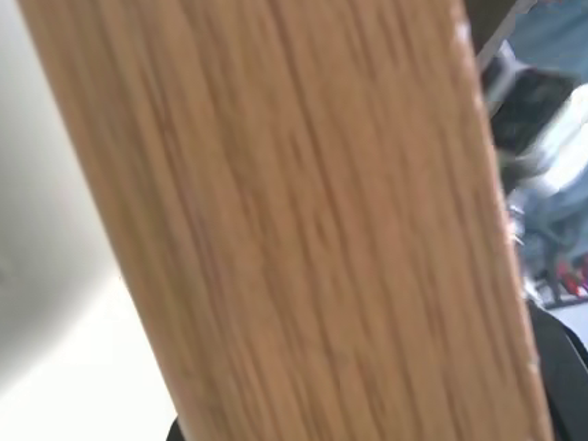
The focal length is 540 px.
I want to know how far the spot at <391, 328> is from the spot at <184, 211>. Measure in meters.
0.025 m
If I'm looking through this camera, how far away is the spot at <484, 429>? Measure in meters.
0.054 m
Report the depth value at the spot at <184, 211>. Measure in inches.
2.3 in
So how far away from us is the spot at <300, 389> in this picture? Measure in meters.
0.057 m
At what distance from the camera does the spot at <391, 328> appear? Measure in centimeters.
5.5 cm
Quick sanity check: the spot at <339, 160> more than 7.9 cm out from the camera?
No
